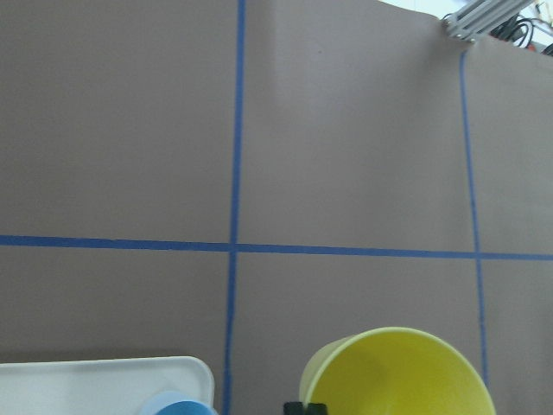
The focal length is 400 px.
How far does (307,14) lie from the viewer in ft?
1.85

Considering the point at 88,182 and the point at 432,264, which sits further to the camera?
the point at 432,264

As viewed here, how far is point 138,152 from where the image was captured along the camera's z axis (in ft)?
1.47

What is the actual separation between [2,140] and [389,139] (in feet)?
1.54

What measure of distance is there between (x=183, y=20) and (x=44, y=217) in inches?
11.23

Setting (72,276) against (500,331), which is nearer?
(72,276)

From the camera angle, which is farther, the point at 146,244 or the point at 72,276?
the point at 146,244

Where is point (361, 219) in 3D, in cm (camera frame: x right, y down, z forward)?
(11.2, 1.2, 53.3)

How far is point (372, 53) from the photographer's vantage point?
594 mm

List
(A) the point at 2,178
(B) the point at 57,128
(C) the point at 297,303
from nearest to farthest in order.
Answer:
(A) the point at 2,178 → (B) the point at 57,128 → (C) the point at 297,303

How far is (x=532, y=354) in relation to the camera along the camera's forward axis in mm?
594

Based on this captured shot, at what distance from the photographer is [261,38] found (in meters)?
0.53

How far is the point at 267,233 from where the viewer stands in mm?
483

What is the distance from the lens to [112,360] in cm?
39.1

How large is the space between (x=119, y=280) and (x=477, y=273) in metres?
0.49

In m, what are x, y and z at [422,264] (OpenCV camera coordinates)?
(0.201, 0.076, 0.554)

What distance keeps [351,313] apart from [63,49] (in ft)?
1.48

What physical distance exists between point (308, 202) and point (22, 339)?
337 mm

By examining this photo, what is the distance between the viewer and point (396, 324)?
522 mm

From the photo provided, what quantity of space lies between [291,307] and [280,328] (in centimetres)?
2.7

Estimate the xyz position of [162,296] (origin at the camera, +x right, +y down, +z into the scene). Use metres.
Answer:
(-0.121, 0.093, 0.427)

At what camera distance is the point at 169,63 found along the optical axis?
480 millimetres

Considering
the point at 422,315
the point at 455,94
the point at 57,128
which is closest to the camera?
the point at 57,128
